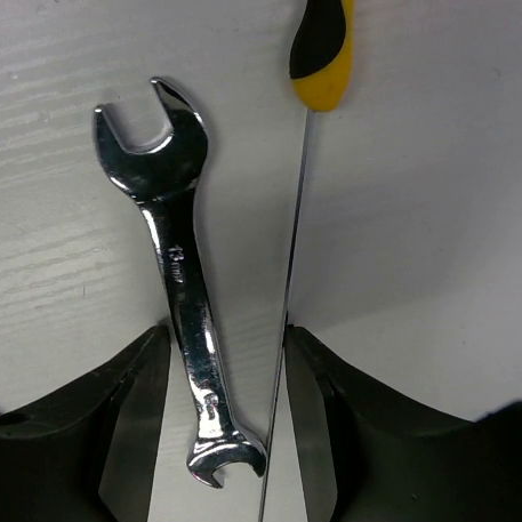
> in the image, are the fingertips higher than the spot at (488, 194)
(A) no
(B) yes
(A) no
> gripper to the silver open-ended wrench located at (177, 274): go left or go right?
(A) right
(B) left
(B) left
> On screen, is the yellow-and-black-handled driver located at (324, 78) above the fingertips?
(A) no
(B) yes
(B) yes
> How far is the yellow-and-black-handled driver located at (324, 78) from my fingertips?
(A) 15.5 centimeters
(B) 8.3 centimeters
(B) 8.3 centimeters
